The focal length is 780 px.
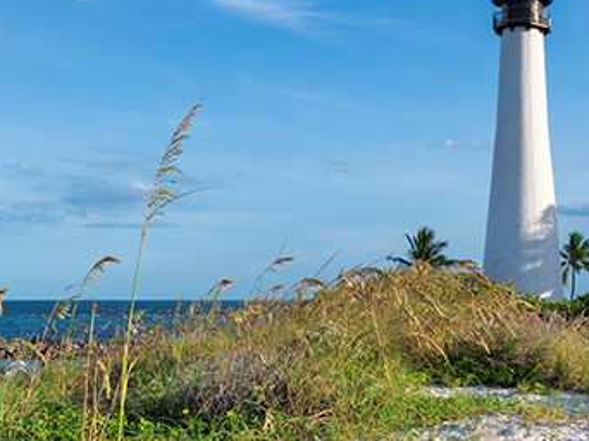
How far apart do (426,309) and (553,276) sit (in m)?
14.3

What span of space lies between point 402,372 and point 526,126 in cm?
1572

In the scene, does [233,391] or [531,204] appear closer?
[233,391]

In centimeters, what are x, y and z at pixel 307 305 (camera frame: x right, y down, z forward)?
(13, 85, 764)

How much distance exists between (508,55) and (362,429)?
18.2 metres

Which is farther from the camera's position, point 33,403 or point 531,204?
point 531,204

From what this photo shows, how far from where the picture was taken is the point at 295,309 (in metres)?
7.31

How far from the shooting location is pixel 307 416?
5.21 meters

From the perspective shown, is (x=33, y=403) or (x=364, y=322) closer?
(x=33, y=403)

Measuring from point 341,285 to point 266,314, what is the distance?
945 mm

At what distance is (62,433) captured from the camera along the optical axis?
485 centimetres

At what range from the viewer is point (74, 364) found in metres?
6.86

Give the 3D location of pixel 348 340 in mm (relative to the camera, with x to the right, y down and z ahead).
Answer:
(443, 979, 6258)

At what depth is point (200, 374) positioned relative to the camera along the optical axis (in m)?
5.85

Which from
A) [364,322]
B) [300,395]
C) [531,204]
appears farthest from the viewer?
[531,204]

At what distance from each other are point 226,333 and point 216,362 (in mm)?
1031

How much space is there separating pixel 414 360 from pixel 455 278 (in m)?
1.19

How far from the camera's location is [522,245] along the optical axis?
20493 millimetres

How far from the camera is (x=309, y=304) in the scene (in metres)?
7.69

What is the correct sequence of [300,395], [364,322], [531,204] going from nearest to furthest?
[300,395], [364,322], [531,204]

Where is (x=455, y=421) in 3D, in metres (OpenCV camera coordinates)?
(1.15, 1.44, 5.46)

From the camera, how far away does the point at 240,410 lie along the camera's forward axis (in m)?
5.29

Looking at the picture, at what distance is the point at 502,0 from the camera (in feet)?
70.6
